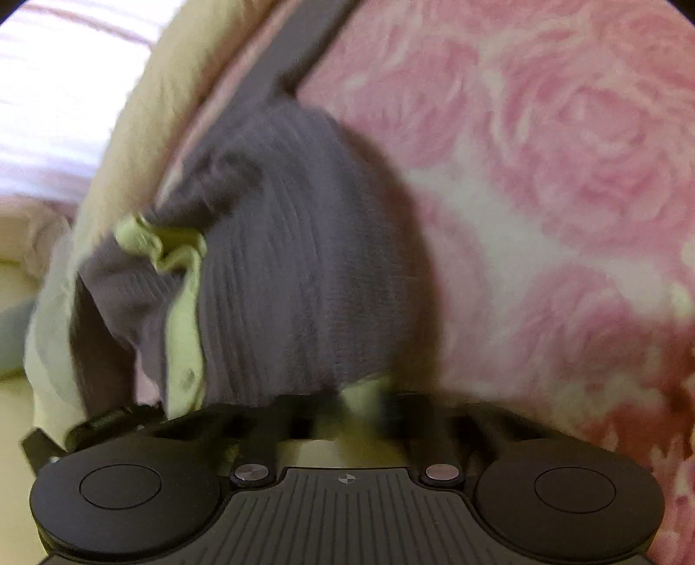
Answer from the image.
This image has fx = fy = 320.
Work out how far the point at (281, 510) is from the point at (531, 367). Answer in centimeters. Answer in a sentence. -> Measured in 3D, the distance from the point at (281, 510) to the point at (531, 367) is 11.5cm.
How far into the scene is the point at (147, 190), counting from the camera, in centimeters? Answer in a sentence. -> Relative to the camera, the point at (147, 190) sits at a depth of 45.5cm.
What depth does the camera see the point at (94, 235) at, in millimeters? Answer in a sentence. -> The point at (94, 235) appears at a camera distance of 483mm.
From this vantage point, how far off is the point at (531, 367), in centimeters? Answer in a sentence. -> Seen from the camera, the point at (531, 367) lies at a depth of 11.8cm.
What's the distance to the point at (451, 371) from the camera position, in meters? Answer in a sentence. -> In this image, the depth of the point at (451, 371) is roughly 0.140m.
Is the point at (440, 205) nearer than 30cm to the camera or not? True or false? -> True
